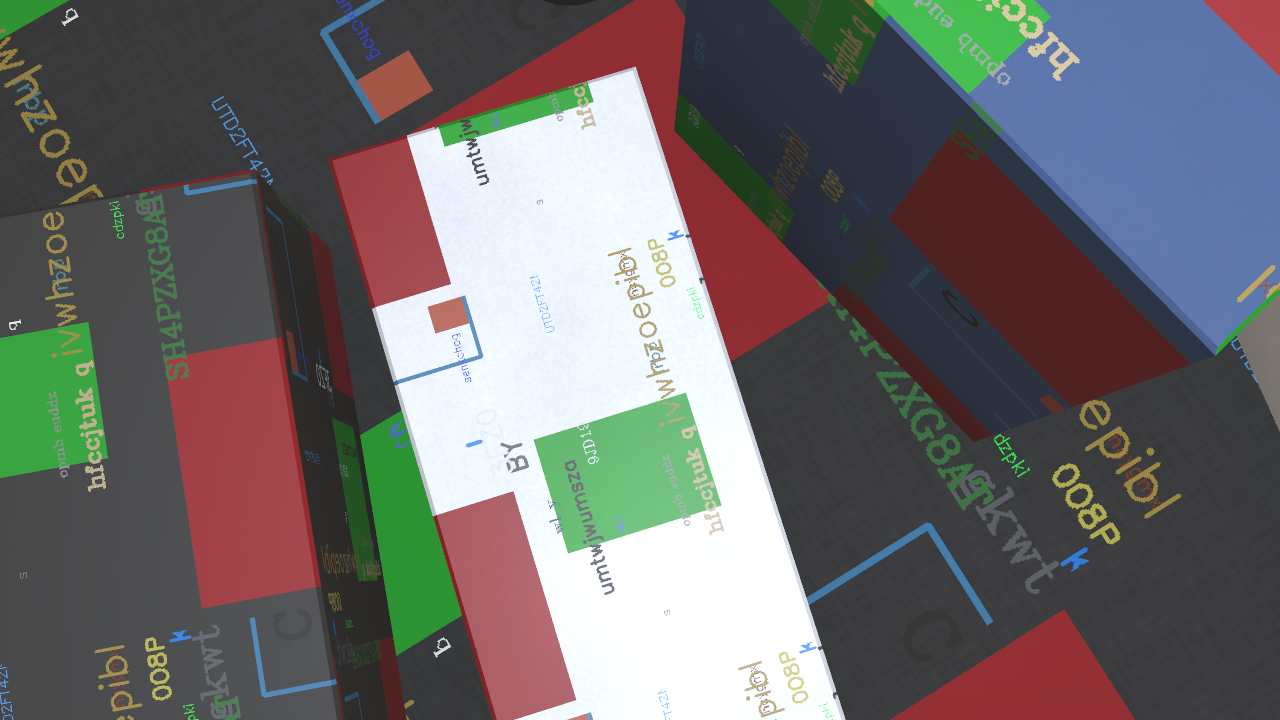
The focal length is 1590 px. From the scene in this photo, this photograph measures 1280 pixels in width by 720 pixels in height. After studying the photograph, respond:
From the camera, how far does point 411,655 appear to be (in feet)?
1.18

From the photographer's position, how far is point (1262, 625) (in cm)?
36.1

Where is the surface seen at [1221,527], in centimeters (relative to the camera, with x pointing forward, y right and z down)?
(36.4, 13.3, 3.8)

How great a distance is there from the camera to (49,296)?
11.56 inches

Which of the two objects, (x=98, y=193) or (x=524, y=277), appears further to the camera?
(x=98, y=193)

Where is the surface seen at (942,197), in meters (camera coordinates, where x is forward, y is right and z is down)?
(0.256, 0.049, -0.026)

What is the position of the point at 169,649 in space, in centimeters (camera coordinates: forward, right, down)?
(28.5, -8.5, 5.2)

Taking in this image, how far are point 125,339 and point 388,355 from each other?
0.05 meters

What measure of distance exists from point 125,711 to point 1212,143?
0.673ft

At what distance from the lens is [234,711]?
28.4cm

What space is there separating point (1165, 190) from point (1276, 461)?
0.17 meters

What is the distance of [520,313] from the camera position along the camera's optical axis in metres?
0.29

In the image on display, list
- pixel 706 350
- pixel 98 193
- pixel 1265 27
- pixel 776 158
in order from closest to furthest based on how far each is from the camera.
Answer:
pixel 1265 27 → pixel 706 350 → pixel 776 158 → pixel 98 193

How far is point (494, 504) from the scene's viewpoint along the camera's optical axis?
288 millimetres

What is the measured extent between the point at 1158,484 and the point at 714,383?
5.17 inches

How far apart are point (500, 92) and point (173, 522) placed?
0.453 ft

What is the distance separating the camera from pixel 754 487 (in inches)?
11.37

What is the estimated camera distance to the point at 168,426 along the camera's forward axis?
11.44 inches

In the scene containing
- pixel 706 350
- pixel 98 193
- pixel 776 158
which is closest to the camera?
pixel 706 350

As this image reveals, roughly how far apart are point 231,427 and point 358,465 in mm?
66

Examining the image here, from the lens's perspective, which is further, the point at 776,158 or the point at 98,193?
the point at 98,193

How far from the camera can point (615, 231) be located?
29.5 centimetres
